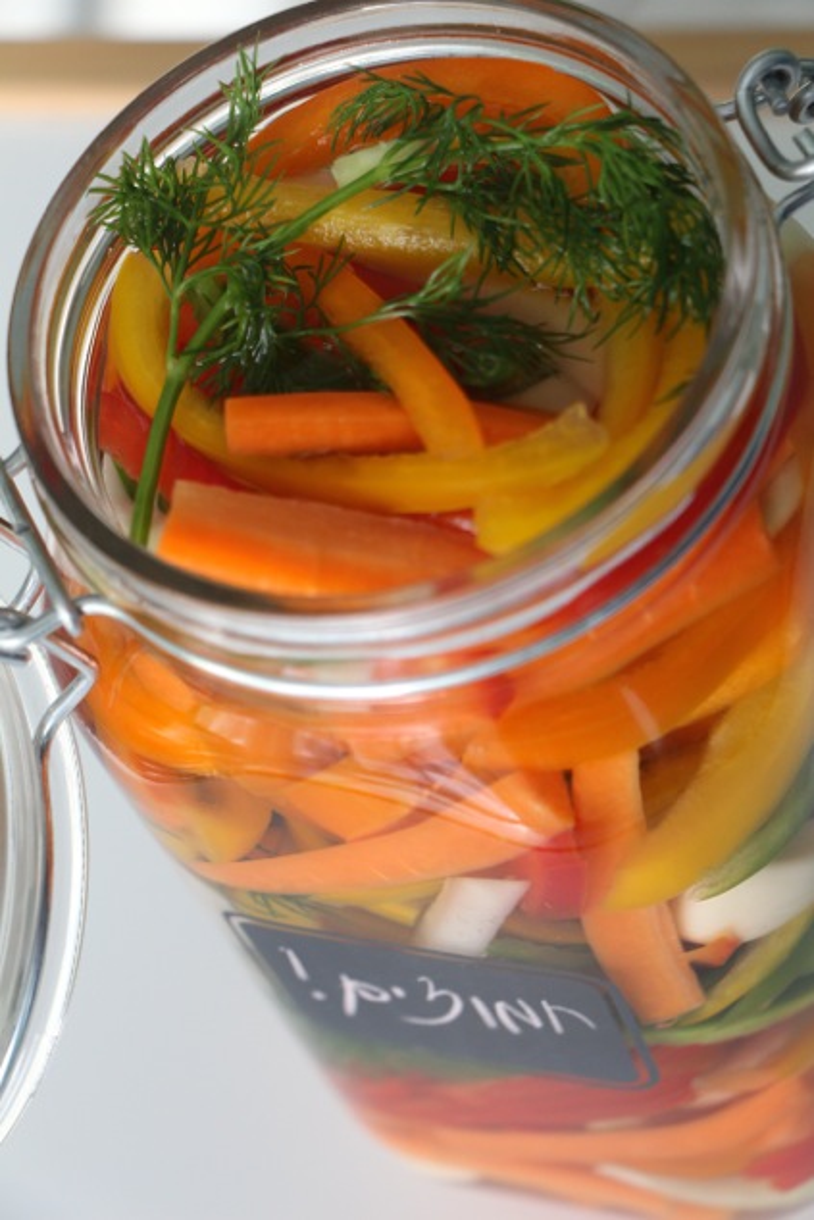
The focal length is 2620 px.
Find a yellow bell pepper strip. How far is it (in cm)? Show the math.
Pixel: (443, 474)
Opposite edges: (278, 489), (605, 447)
Span in the image = sqrt((605 - 278)^2 + (489 - 447)^2) = 330 px
Physical span ≈ 4.4 cm
Depth = focal length * physical span / span in the image = 2620 * 4.4 / 330 = 34.9 cm
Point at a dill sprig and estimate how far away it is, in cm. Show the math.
Pixel: (480, 193)
Opposite edges: (156, 268), (699, 204)
Span in the image = sqrt((699 - 156)^2 + (268 - 204)^2) = 547 px
Physical span ≈ 8.0 cm
Depth = focal length * physical span / span in the image = 2620 * 8.0 / 547 = 38.3 cm
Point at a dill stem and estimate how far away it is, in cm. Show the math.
Pixel: (168, 412)
Opposite edges: (131, 539), (226, 291)
Span in the image = sqrt((226 - 131)^2 + (539 - 291)^2) = 266 px
Physical span ≈ 3.7 cm
Depth = focal length * physical span / span in the image = 2620 * 3.7 / 266 = 36.4 cm
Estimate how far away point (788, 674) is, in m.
0.376
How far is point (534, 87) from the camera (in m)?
0.405
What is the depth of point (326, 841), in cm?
37.7
